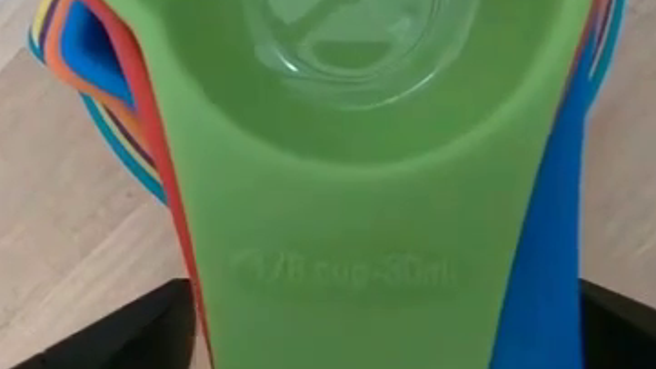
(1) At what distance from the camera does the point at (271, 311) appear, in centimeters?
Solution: 7.2 centimeters
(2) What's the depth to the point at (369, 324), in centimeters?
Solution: 7.3 centimeters
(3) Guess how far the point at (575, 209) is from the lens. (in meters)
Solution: 0.076 meters
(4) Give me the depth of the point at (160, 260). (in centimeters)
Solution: 14.7 centimeters
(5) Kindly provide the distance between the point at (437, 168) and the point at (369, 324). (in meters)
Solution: 0.021 meters
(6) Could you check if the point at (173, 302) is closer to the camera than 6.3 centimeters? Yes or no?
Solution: no
